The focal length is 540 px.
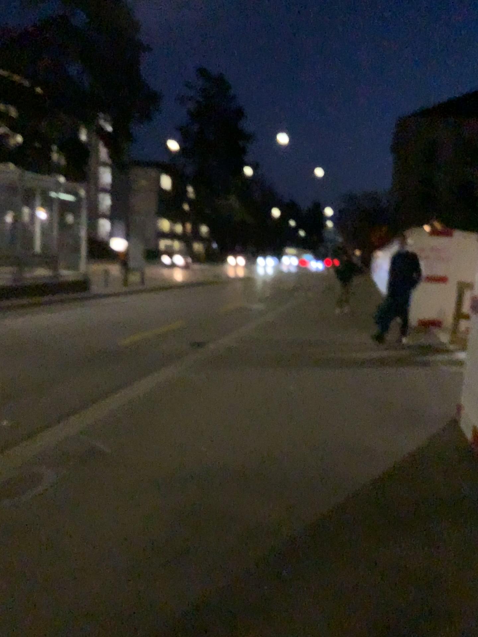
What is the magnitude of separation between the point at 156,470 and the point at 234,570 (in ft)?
3.72

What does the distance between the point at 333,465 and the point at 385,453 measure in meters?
0.51

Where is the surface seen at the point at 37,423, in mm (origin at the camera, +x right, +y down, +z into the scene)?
(-1572, 874, 4195)

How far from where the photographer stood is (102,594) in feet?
6.81

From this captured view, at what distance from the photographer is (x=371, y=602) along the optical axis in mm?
2117

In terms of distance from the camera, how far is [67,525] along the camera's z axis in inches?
102

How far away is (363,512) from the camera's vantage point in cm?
288

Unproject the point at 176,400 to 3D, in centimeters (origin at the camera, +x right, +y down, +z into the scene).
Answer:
(-56, 82, 493)

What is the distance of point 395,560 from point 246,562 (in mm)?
684

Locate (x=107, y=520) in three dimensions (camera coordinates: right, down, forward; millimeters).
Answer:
(-648, 1033, 2650)

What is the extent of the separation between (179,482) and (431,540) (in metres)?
1.39

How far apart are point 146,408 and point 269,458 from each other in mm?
1453

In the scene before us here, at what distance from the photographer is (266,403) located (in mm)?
4984

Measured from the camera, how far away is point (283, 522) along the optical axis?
271cm

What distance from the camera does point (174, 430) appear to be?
4.07 meters

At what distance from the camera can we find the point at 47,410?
4.56 metres

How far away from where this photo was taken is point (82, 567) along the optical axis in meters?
2.25
